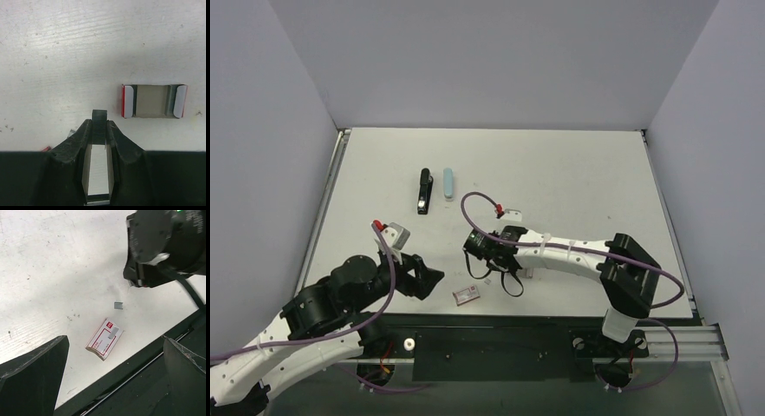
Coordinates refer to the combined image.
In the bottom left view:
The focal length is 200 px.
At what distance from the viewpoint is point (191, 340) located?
421 mm

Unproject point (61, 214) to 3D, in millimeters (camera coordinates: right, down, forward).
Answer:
(-84, -197, 420)

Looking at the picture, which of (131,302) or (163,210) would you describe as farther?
(131,302)

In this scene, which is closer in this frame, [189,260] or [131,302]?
[189,260]

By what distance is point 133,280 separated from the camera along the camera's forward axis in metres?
0.328

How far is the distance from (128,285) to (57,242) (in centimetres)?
16.1

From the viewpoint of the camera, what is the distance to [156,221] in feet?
0.506

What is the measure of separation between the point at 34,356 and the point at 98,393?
27.1 centimetres

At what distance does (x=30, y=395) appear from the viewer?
0.305ft

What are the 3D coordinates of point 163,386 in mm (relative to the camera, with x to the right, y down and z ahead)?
(116, 142, 374)

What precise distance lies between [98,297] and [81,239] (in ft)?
0.415

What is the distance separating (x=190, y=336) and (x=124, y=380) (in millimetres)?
178

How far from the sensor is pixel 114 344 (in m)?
0.361

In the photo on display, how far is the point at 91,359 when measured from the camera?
35.5 centimetres

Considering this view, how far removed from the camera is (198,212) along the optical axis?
0.148m

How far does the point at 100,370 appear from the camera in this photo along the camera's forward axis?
0.354 meters

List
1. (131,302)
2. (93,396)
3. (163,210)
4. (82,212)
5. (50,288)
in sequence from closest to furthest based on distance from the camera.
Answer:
(163,210) < (93,396) < (50,288) < (131,302) < (82,212)
